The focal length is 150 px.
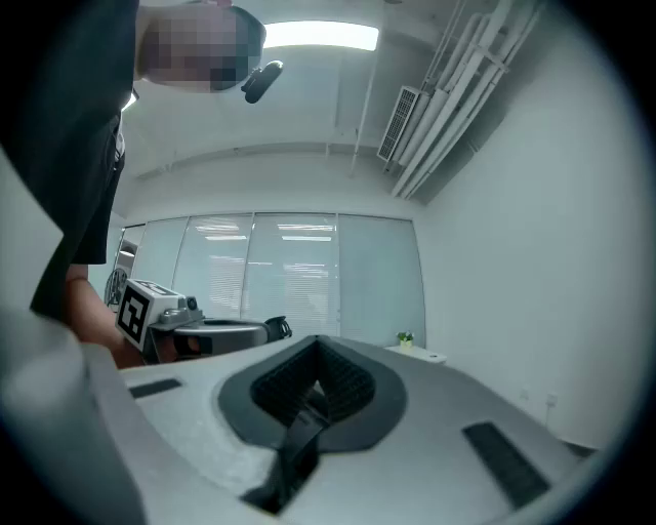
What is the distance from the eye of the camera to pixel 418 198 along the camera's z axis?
82.05 inches

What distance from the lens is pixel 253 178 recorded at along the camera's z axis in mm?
1936

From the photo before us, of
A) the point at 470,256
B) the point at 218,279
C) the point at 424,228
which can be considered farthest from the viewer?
the point at 424,228

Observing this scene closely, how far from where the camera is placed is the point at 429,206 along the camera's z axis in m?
1.984

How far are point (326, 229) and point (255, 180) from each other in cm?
123.9

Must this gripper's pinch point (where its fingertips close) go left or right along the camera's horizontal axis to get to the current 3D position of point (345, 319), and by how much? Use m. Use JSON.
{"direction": "right", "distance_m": 0.219}

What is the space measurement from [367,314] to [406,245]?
1.017 meters

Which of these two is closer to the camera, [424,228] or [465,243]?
[465,243]

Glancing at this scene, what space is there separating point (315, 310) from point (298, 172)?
1.852 metres

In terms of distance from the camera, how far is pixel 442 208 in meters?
1.728

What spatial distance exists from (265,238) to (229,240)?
488 millimetres

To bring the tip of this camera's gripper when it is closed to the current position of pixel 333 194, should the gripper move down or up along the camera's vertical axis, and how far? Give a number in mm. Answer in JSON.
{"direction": "up", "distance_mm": 935}

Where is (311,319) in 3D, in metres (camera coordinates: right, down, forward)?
(-0.169, 0.646, 1.617)

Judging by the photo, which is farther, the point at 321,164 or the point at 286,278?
the point at 321,164

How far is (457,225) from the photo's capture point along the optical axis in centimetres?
147.9

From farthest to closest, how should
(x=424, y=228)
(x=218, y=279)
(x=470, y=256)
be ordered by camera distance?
(x=424, y=228) → (x=218, y=279) → (x=470, y=256)

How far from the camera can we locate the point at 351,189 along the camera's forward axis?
2.020 m

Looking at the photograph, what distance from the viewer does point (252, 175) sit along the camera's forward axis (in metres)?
1.945

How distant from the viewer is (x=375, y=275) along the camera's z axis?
1.765 m

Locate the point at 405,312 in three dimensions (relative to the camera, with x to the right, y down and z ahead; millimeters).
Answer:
(942, 624, 1683)

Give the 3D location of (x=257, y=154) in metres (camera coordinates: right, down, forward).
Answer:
(-1.082, -1.666, 2.039)

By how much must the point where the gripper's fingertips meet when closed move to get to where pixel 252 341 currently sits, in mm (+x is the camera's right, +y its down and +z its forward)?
(-81, 44, 54)

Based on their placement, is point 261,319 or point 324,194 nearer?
point 261,319

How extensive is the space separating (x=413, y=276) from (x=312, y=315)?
4.357 feet

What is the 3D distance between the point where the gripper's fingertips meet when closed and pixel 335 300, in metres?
1.630

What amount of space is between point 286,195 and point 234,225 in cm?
78.2

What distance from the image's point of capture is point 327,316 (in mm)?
1638
